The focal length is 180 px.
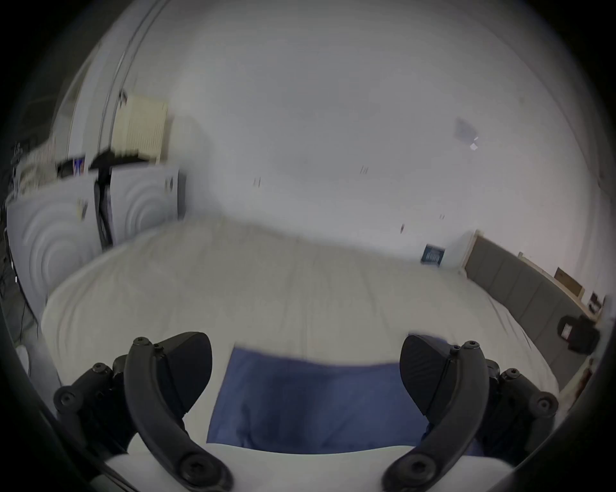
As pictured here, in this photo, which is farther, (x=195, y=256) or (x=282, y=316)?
(x=195, y=256)

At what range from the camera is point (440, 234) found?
1056 mm

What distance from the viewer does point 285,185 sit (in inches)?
42.97

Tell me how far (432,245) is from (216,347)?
1329mm

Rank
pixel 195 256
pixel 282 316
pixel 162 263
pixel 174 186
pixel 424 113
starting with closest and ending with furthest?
pixel 282 316 < pixel 162 263 < pixel 195 256 < pixel 424 113 < pixel 174 186

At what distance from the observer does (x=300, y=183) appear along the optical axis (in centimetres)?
107.7

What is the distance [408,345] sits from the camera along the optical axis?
8.2 cm

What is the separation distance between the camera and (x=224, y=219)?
108.9cm

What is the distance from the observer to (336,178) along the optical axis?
3.402 ft

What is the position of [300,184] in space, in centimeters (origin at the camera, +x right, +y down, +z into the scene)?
(-4.6, -38.2, 107.8)

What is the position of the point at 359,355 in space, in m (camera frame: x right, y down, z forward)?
(0.125, 0.265, 0.383)

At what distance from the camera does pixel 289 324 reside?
1.467 ft

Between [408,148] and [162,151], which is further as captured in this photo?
[162,151]

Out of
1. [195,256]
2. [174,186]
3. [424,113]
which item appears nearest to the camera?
[195,256]

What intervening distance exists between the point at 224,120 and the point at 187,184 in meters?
0.56

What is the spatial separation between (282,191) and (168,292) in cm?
87.3

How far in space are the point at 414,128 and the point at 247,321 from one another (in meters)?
1.30

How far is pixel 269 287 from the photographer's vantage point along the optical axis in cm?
57.0

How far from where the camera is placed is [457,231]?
3.368ft

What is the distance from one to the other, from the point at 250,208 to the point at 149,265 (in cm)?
77.3

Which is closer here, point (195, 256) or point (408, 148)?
point (195, 256)

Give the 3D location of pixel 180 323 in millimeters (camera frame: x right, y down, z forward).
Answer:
(-314, 189, 351)

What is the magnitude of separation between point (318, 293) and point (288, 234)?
664 mm
